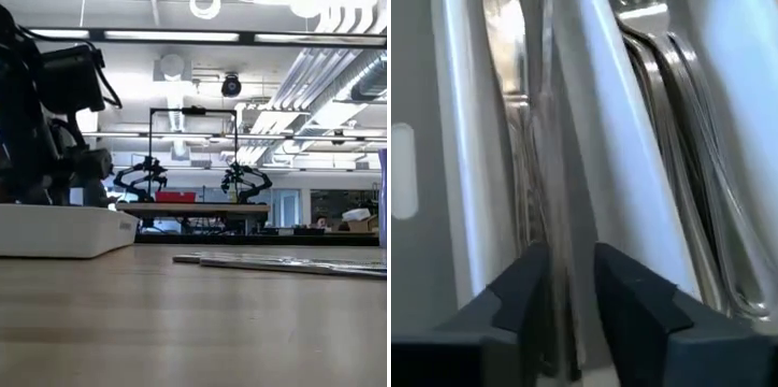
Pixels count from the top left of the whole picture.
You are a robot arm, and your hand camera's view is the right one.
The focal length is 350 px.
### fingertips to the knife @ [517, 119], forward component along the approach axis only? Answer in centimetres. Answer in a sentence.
The remaining forward travel before the fingers are even with the knife @ [517, 119] is 4.2 centimetres.

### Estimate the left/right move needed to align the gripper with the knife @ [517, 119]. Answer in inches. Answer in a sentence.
With respect to the gripper tips, the lateral displacement of the knife @ [517, 119] is 0.7 inches to the left.

